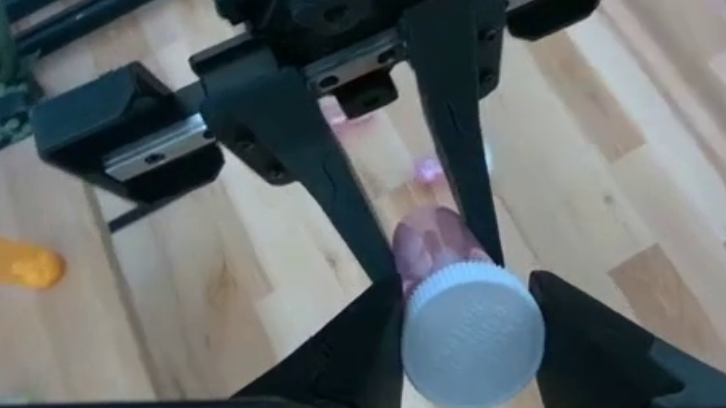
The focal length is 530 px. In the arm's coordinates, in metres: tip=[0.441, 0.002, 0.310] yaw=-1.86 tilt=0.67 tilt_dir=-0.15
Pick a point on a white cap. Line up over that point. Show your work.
White cap: pixel (472, 329)
Where the gripper would land: (464, 299)
Error right in the picture ≈ 0.001 m
Error up in the picture ≈ -0.008 m
Picture right, in the arm's axes = (cos(yaw), sin(yaw)) = (cos(-1.86), sin(-1.86)) = (-0.285, -0.958)
Picture up, in the arm's axes = (-sin(yaw), cos(yaw)) = (0.958, -0.285)
Move = error right * picture right + error up * picture up = 0.001 * (-0.285, -0.958) + (-0.008) * (0.958, -0.285) = (-0.008, 0.001) m
New position = tip + move = (0.441, 0.002) + (-0.008, 0.001) = (0.433, 0.003) m
Distance to move = sqrt((-0.008)^2 + 0.001^2) = 0.008 m
Lined up before the move (within 0.02 m)? 0.008 < 0.02, so yes
